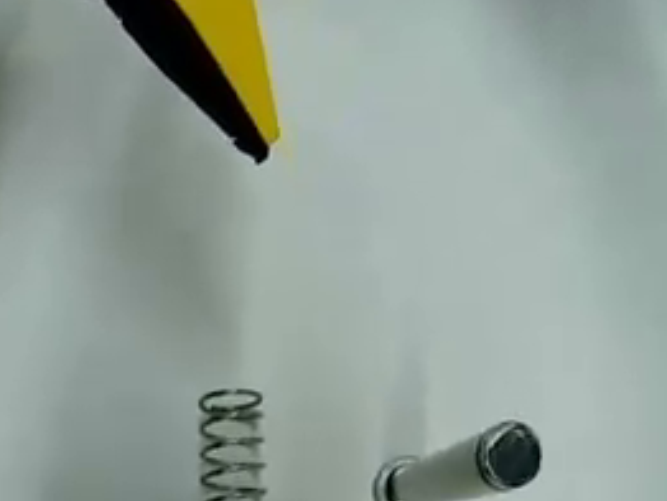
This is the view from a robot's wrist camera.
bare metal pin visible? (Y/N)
Y
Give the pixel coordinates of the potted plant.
There isn't a potted plant in this view.
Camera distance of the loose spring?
The camera is separated from the loose spring by 120 millimeters.
